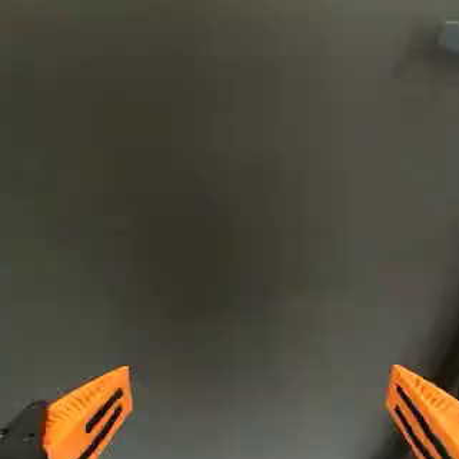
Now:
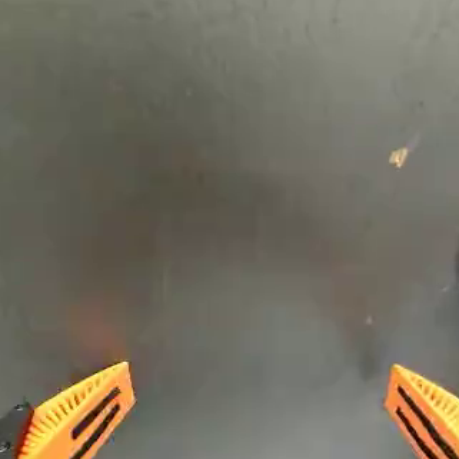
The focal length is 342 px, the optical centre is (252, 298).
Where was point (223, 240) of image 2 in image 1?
[381, 24]
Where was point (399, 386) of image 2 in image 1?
on the gripper
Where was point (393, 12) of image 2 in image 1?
out of view
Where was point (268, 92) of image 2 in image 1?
out of view
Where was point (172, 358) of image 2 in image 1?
[339, 108]
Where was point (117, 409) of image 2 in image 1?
on the gripper
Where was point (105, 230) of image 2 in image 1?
[326, 14]
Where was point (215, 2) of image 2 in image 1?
out of view
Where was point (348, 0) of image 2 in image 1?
out of view
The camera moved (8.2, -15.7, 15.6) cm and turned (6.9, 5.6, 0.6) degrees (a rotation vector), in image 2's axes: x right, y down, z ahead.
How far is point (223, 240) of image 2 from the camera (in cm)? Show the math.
Match in image 1: (381, 24)
Lens distortion: small
Without the rotation = (381, 24) rotated by (-6.9, -5.6, -0.6) degrees = (333, 92)
Shift in y = 92 - 240 = -148 px
Pixels from centre = 92 - 298 = -206 px
Depth = (focal length * move down - pixels from centre * move ahead) / shift = (342 * (-15.7) - (-206) * 15.6) / (-148) = (-5369.4 - (-3213.6)) / (-148) = -2155.8 / (-148) = 14.6 cm
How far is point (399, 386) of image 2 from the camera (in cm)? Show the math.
Match in image 1: it moves with the camera, so can't triangulate
Estimated depth: about 16.4 cm
